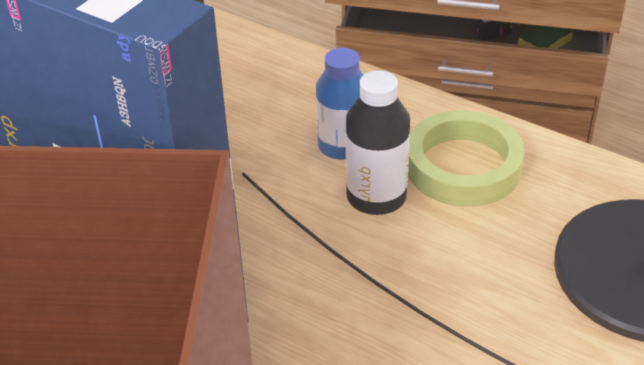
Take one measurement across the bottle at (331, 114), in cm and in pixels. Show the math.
Actual span ≈ 10.2 cm
Edge pixels: (323, 154), (347, 47)
Span in pixels = √((347 − 323)² + (154 − 47)²) = 110 px
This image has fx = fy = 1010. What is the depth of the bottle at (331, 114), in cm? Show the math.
Depth = focal length × actual span ÷ span in pixels = 1010 × 10.2 ÷ 110 = 93.7 cm
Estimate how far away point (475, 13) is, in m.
1.913
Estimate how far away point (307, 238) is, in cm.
84.4
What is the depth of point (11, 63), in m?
0.649
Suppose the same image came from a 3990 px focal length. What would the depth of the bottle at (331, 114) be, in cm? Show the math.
Depth = focal length × actual span ÷ span in pixels = 3990 × 10.2 ÷ 110 = 370.0 cm
